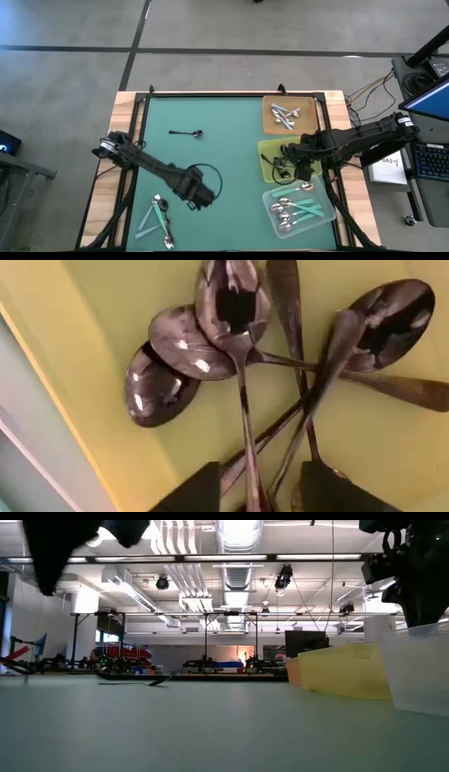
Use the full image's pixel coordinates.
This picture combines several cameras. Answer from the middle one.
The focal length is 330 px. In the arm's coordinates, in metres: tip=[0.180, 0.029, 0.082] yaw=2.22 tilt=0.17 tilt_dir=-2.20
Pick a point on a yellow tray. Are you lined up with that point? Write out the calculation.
Yellow tray: pixel (440, 476)
Going straight down, the gripper lands at: (262, 430)
Gap right in the picture ≈ 0.108 m
Gap up in the picture ≈ -0.028 m
Picture right, in the arm's axes = (cos(yaw), sin(yaw)) = (cos(2.22), sin(2.22)) = (-0.605, 0.797)
Picture up, in the arm's axes = (-sin(yaw), cos(yaw)) = (-0.797, -0.605)
Move = gap right × picture right + gap up × picture up = 0.108 × (-0.605, 0.797) + (-0.028) × (-0.797, -0.605) = (-0.043, 0.103) m
New position = tip + move = (0.180, 0.029) + (-0.043, 0.103) = (0.137, 0.132) m
Distance to move = √((-0.043)² + 0.103²) = 0.112 m
Lined up (within 0.02 m)? 0.112 ≥ 0.02, so no
